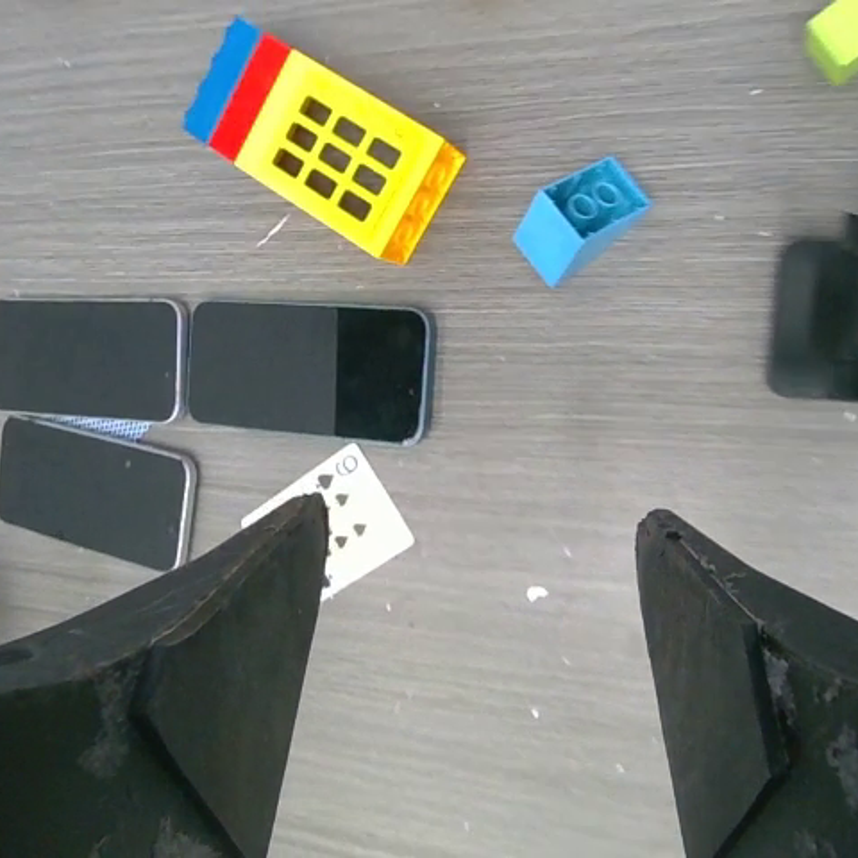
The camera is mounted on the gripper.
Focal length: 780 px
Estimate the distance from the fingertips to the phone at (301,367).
0.289 m

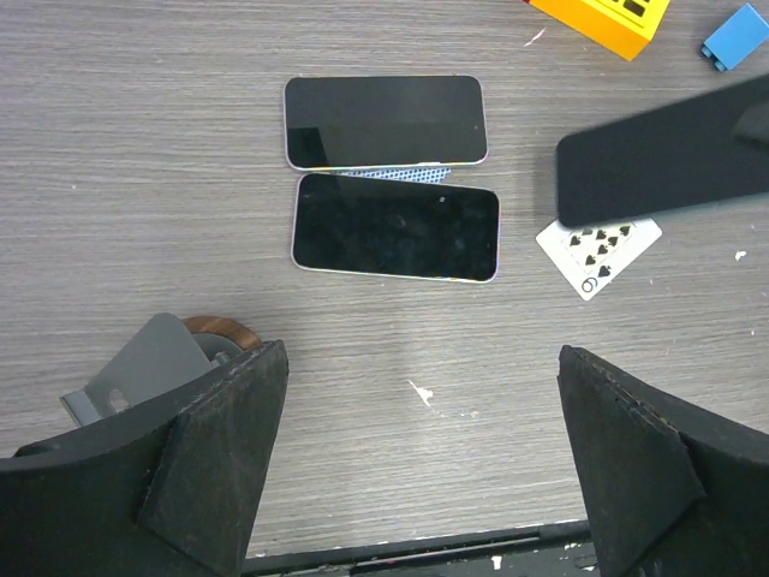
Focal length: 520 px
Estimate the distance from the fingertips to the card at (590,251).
0.285 m

